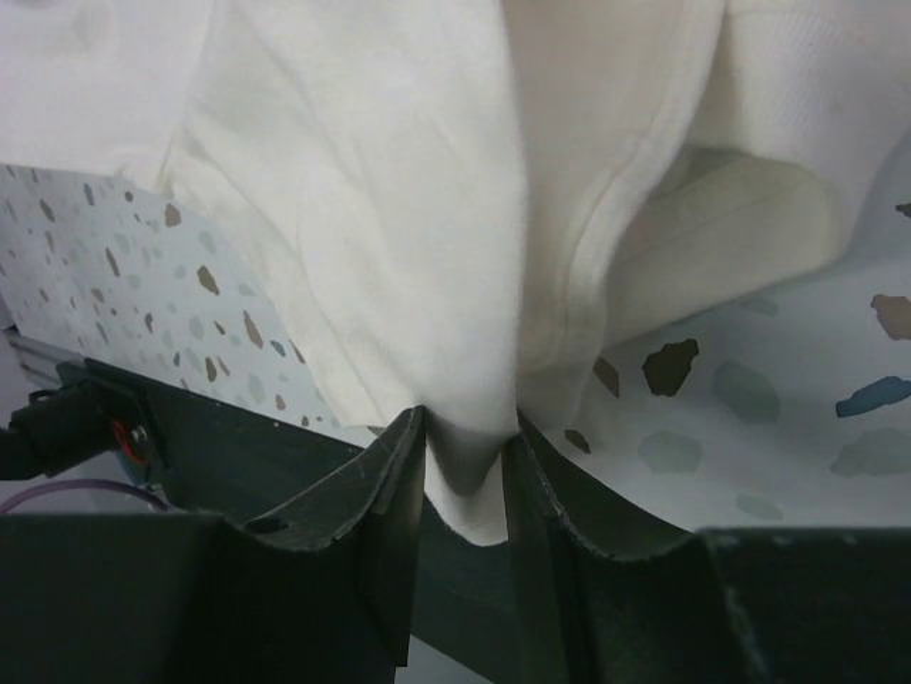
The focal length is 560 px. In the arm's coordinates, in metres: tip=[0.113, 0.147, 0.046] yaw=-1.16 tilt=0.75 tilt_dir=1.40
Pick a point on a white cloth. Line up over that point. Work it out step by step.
White cloth: at (473, 193)
Spot straight below the gripper: (461, 418)
Gap right in the picture ≈ -0.001 m
Gap up in the picture ≈ 0.058 m
Picture right, in the arm's axes = (cos(yaw), sin(yaw)) = (cos(-1.16), sin(-1.16)) = (0.399, -0.917)
Picture up, in the arm's axes = (-sin(yaw), cos(yaw)) = (0.917, 0.399)
Move = gap right * picture right + gap up * picture up = -0.001 * (0.399, -0.917) + 0.058 * (0.917, 0.399) = (0.053, 0.024) m
Goal = tip + move = (0.113, 0.147) + (0.053, 0.024) = (0.166, 0.171) m
Length of the move = sqrt(0.053^2 + 0.024^2) = 0.058 m
Lined up before the move (within 0.02 m)? 0.058 >= 0.02, so no
